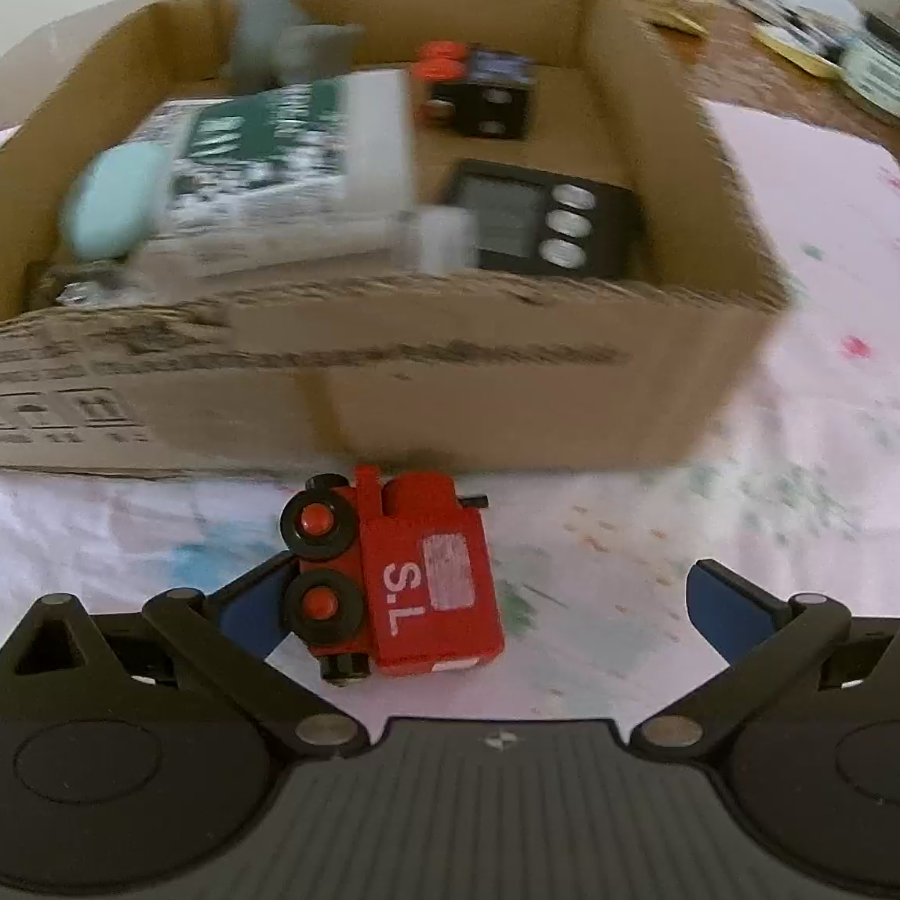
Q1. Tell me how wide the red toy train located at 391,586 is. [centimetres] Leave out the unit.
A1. 4.4

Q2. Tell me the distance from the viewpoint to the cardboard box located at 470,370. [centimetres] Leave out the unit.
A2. 12.0

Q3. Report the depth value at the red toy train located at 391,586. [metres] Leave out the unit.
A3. 0.124

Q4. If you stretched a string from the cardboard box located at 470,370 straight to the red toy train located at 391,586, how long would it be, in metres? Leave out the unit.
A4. 0.050

